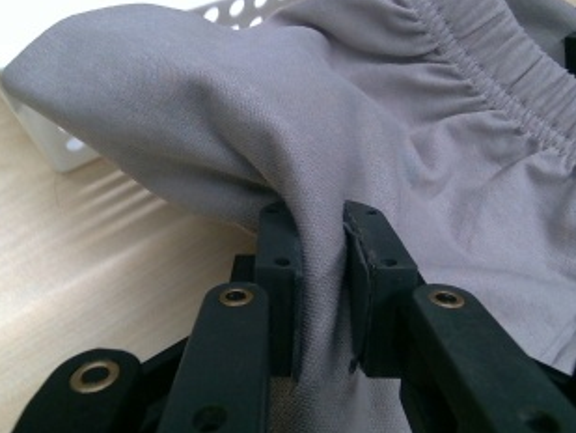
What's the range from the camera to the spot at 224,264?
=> Approx. 20.8 centimetres
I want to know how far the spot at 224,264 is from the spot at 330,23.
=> Approx. 12.4 centimetres
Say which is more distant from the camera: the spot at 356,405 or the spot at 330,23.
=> The spot at 330,23
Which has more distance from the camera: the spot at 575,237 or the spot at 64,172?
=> The spot at 64,172
